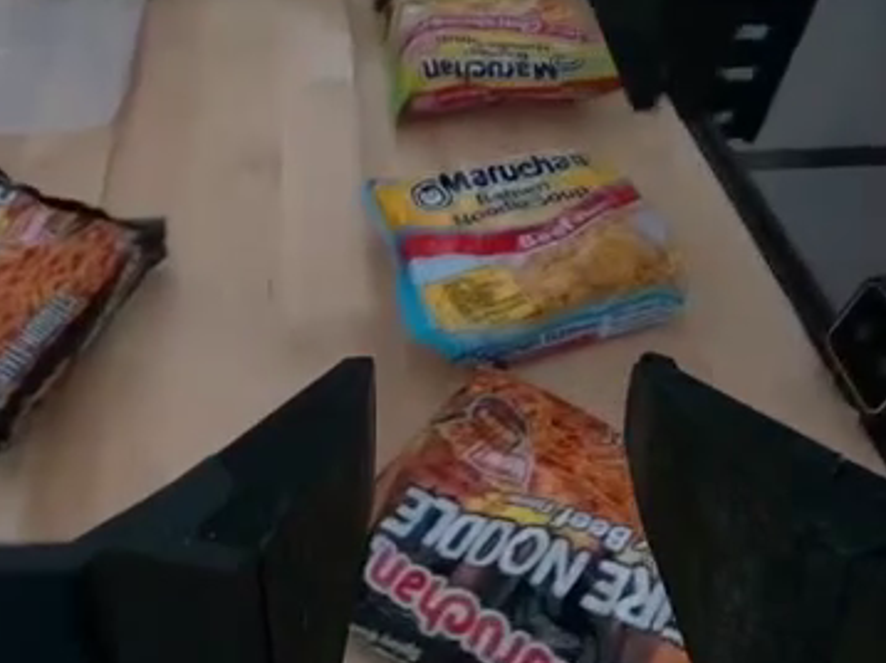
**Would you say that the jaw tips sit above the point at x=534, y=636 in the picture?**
yes

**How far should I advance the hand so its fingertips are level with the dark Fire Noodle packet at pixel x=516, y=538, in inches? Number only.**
4.8

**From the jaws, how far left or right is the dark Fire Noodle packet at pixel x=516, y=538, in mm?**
right by 14

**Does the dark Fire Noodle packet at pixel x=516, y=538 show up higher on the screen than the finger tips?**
no

